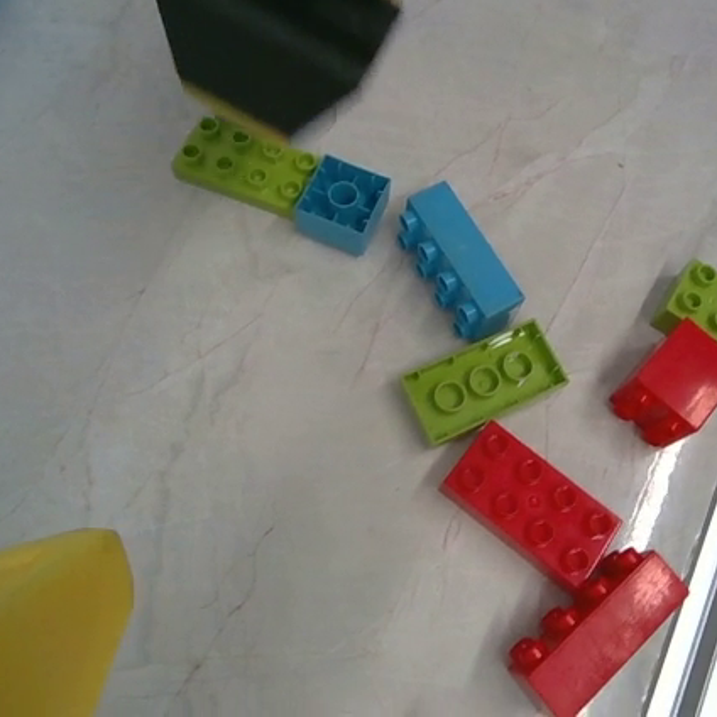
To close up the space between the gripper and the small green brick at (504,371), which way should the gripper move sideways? right
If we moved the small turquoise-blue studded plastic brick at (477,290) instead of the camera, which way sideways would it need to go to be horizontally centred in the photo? left
